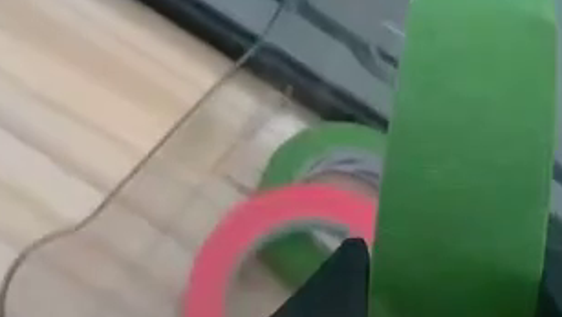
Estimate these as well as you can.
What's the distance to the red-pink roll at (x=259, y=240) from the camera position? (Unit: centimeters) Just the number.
30.7
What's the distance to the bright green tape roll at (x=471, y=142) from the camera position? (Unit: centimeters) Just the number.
8.1
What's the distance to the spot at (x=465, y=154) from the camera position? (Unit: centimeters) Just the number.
8.1
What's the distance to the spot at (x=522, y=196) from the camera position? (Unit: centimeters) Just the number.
7.9
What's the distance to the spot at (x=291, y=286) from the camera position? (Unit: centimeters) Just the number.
34.3
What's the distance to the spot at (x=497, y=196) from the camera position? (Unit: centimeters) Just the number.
8.0
